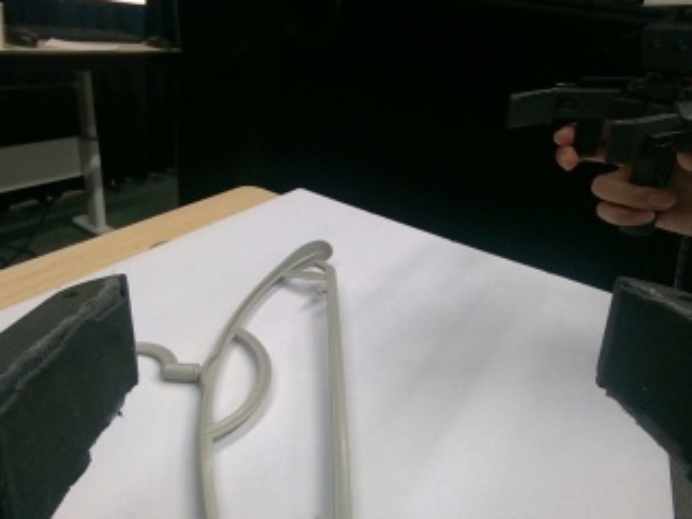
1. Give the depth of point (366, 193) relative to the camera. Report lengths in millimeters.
That's 1355 millimeters.
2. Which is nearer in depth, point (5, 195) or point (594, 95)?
Point (594, 95), I think.
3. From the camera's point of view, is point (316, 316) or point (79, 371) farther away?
Point (316, 316).
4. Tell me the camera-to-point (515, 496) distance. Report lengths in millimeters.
Looks like 313 millimeters.
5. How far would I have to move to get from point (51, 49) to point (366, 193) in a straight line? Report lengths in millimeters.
Roughly 875 millimeters.
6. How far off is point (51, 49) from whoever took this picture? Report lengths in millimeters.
The depth is 1122 millimeters.
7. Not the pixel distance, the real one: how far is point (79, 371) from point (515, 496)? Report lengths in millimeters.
Roughly 318 millimeters.
